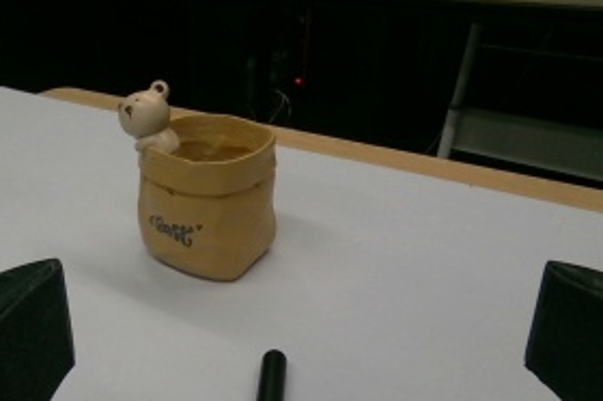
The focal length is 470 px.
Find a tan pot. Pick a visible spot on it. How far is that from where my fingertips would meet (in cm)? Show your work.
Where the fingertips would meet: pixel (291, 283), depth ≈ 11.2 cm
Tan pot: pixel (207, 214), depth ≈ 25.0 cm
Forward = object depth - fingertip depth = 25.0 - 11.2 = 13.8 cm
Right of the fingertips ≈ -3.4 cm
Down from the fingertips ≈ -2.9 cm
Straight-line distance = √(forward² + right² + down²) = √(13.8² + (-3.4)² + (-2.9)²) = 14.5 cm
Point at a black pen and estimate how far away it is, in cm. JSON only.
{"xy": [270, 395], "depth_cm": 19.5}
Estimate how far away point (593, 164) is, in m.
1.431
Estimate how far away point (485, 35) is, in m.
1.412
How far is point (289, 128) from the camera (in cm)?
202.4
